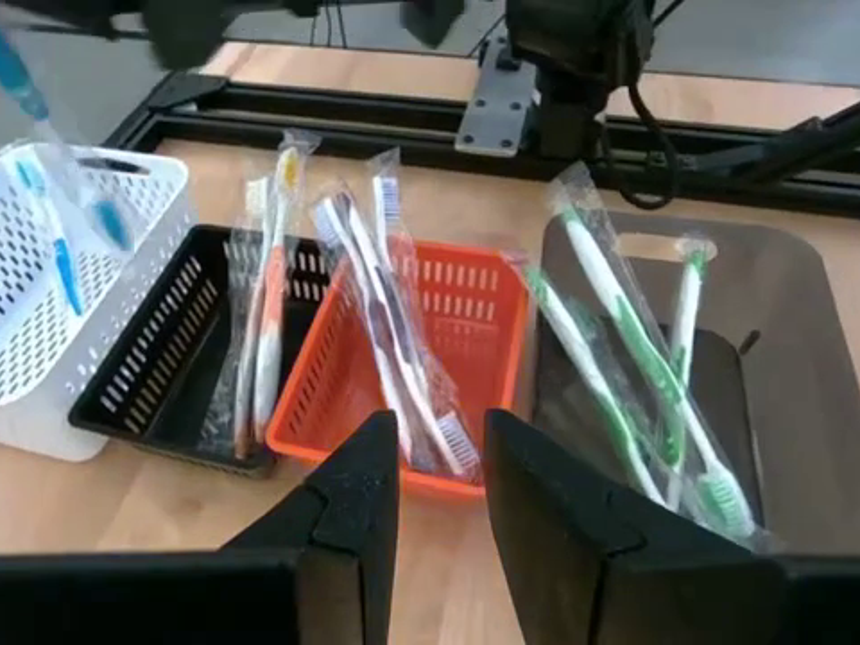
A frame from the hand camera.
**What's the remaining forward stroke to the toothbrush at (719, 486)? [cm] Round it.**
About 13 centimetres.

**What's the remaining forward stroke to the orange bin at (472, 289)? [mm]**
About 249 millimetres.

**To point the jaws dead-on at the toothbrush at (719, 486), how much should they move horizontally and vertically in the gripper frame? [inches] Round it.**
You'd move 6 inches right and 4 inches down.

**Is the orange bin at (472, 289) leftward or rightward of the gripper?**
The answer is right.

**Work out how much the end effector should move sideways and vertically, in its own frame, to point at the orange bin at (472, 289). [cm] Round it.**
It's 4 centimetres right and 4 centimetres down.

